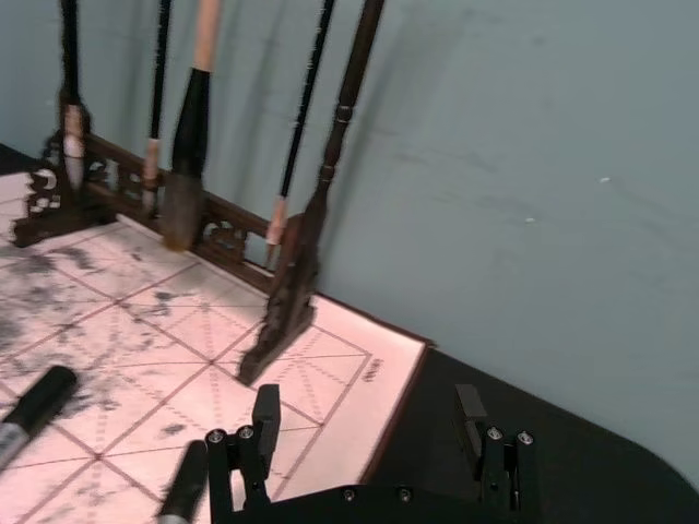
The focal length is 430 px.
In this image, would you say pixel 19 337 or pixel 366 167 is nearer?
pixel 19 337

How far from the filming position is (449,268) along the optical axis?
1.321ft

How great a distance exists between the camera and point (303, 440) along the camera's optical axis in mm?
293

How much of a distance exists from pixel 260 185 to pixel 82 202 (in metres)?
0.171

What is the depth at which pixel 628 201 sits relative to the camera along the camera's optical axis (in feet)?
1.099

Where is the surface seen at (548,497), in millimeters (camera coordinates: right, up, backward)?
(144, -169, -305)

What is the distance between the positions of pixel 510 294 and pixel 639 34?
0.715ft

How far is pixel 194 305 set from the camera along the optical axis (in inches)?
15.03

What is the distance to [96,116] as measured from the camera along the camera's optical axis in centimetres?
48.6

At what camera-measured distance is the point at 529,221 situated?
1.198ft

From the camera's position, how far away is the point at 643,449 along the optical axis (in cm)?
37.2

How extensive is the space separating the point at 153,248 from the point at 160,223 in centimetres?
8.4

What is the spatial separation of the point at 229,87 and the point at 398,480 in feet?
1.229

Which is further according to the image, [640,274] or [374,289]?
[374,289]

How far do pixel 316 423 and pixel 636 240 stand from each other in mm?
289

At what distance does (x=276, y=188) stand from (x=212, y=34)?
184 mm

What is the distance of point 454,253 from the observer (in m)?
0.397

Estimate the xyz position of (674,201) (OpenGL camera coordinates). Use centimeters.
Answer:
(25.0, 4.6, -32.5)

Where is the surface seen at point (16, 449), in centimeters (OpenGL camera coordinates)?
(-18.3, -10.4, -23.7)

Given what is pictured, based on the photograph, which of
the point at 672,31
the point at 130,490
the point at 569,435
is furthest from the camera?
the point at 569,435

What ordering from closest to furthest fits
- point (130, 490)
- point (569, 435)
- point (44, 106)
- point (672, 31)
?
1. point (130, 490)
2. point (672, 31)
3. point (569, 435)
4. point (44, 106)

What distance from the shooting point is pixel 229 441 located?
0.134 meters
